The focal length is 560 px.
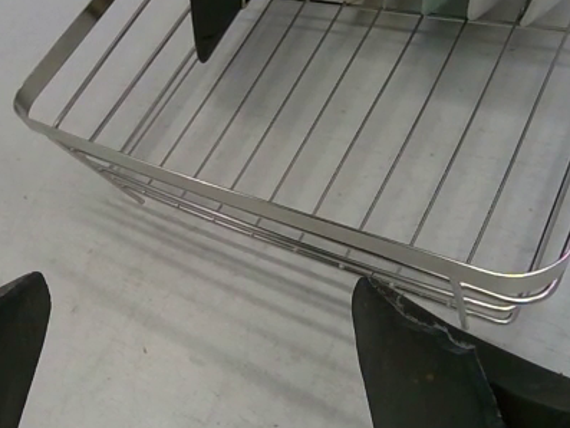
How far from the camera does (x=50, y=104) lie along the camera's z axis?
19.56 inches

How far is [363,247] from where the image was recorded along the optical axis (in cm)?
23.2

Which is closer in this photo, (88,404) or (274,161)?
(88,404)

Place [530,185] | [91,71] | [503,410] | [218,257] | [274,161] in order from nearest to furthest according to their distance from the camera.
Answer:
[503,410], [530,185], [218,257], [274,161], [91,71]

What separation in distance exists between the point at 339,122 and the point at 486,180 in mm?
105

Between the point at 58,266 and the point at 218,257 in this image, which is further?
the point at 58,266

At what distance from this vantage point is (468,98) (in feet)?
1.25

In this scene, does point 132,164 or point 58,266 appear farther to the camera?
point 58,266

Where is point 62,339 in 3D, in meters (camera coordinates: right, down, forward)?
(-0.149, 0.084, 0.362)

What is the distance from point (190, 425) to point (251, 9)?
1.140ft

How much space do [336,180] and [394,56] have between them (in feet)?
0.36

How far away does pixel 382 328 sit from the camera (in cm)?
12.9

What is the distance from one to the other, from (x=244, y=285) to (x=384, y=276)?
0.09 m

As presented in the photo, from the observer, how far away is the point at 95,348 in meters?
0.35

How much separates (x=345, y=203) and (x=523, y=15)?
148 mm

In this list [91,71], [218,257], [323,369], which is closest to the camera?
[323,369]

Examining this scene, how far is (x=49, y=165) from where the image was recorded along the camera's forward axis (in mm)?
455

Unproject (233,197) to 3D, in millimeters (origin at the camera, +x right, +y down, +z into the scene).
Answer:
(-23, -7, 252)

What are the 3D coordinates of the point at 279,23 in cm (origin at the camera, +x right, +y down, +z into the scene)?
(-0.5, -15.7, 47.1)

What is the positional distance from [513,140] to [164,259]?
0.23 m

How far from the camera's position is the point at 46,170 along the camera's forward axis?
45.4cm

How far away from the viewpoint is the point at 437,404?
0.10m

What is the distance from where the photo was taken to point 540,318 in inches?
11.83
